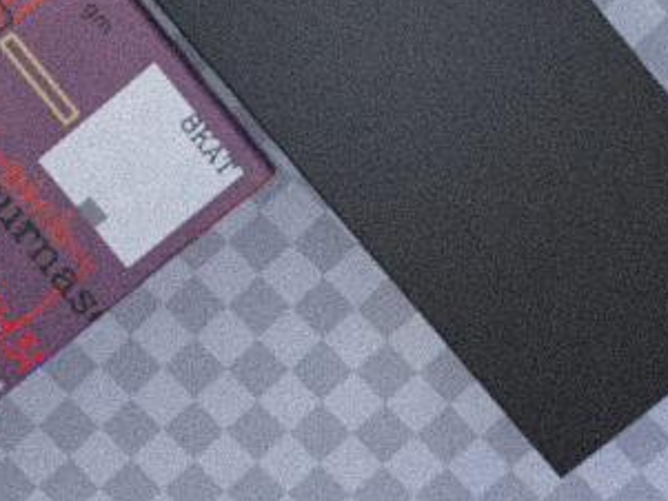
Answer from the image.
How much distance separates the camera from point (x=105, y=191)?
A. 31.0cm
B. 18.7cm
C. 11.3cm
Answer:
A
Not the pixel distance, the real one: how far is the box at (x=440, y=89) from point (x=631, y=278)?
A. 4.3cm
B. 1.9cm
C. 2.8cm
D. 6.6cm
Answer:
D
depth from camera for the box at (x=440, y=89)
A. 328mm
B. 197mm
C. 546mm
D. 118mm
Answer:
A
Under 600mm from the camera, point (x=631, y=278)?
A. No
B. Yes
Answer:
B
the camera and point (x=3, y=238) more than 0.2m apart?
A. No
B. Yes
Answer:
B
